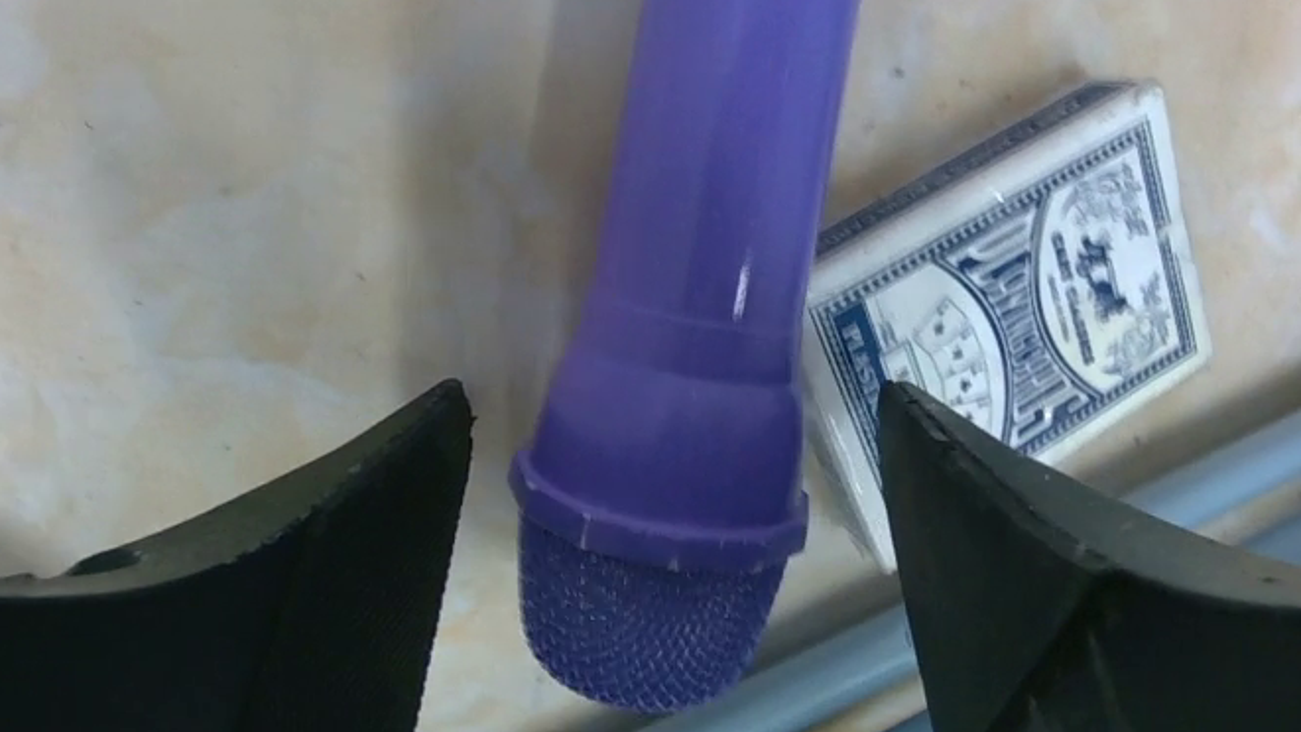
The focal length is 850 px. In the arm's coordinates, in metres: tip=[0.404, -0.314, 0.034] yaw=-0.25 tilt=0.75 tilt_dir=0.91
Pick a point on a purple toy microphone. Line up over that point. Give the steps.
Purple toy microphone: at (656, 469)
Where the gripper would land: (673, 403)
Error right in the picture ~ -0.012 m
Error up in the picture ~ -0.001 m
Picture right, in the arm's axes = (cos(yaw), sin(yaw)) = (cos(-0.25), sin(-0.25)) = (0.969, -0.247)
Picture up, in the arm's axes = (-sin(yaw), cos(yaw)) = (0.247, 0.969)
Move = error right * picture right + error up * picture up = -0.012 * (0.969, -0.247) + (-0.001) * (0.247, 0.969) = (-0.012, 0.002) m
New position = tip + move = (0.404, -0.314) + (-0.012, 0.002) = (0.392, -0.312) m
Length of the move = sqrt((-0.012)**2 + 0.002**2) = 0.012 m
Lined up to begin with (within 0.02 m)? 0.012 < 0.02, so yes
